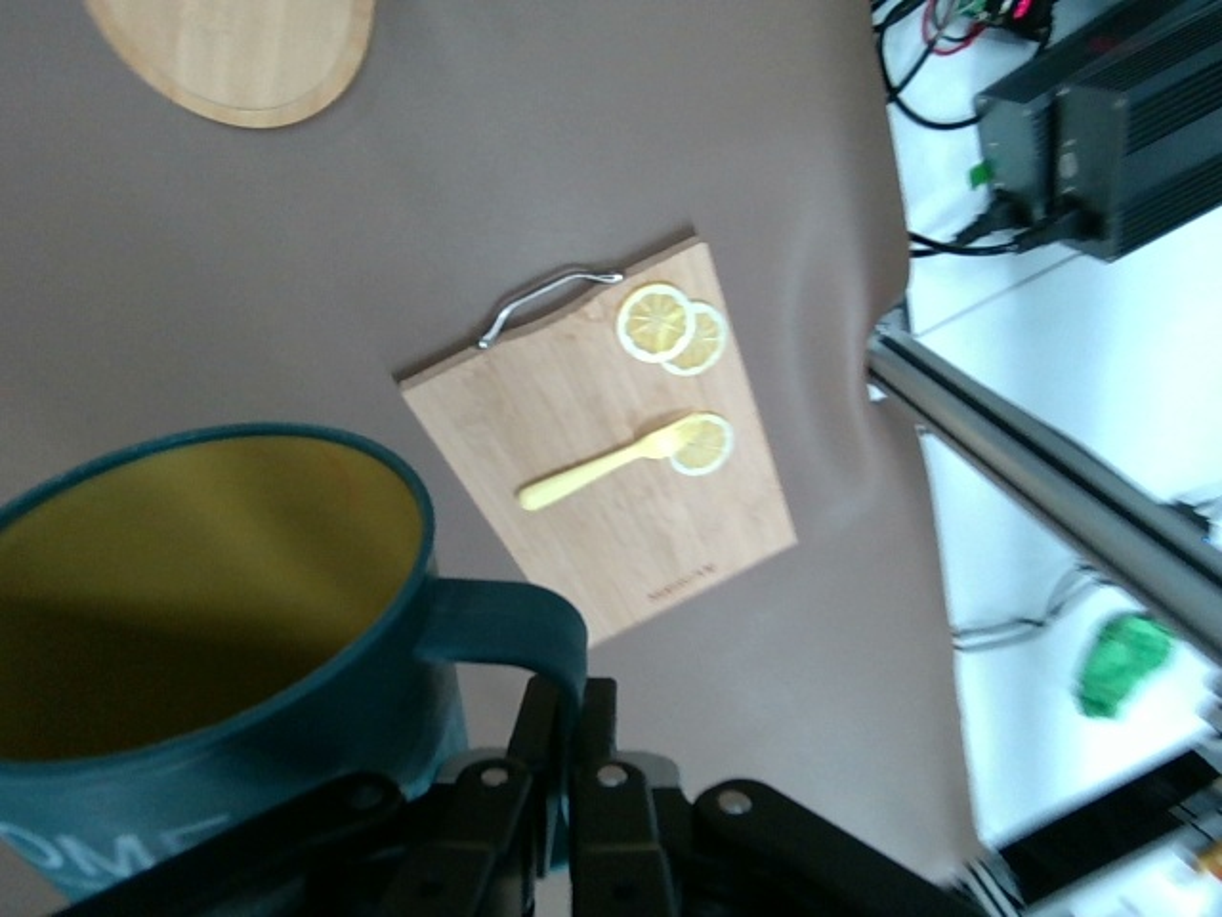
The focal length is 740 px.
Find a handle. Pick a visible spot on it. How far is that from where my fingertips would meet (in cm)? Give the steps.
Where the fingertips would meet: pixel (570, 746), depth ≈ 16.4 cm
Handle: pixel (566, 482), depth ≈ 59.2 cm
Forward = object depth − fingertip depth = 59.2 − 16.4 = 42.8 cm
Right of the fingertips ≈ -3.0 cm
Down from the fingertips ≈ -5.0 cm
Straight-line distance = √(forward² + right² + down²) = √(42.8² + (-3.0)² + (-5.0)²) = 43.2 cm
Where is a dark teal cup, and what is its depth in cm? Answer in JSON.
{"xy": [235, 631], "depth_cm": 17.6}
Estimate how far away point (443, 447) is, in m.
0.549
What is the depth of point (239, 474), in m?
0.164
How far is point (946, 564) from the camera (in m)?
0.851
